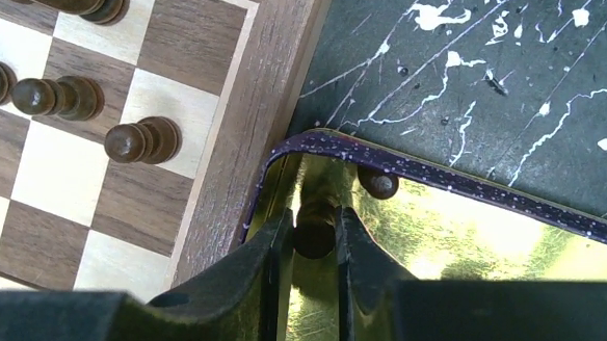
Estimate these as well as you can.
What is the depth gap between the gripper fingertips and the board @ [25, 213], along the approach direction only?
About 8 mm.
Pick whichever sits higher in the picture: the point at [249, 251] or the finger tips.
In the picture, the finger tips appear higher than the point at [249, 251].
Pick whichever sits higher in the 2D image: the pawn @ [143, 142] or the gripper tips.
In the 2D image, the pawn @ [143, 142] appears higher than the gripper tips.
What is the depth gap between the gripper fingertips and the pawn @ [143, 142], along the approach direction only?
About 7 mm.
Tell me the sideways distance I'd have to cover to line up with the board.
For the board: 103 mm left.
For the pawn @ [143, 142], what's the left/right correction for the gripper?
48 mm left, roughly.
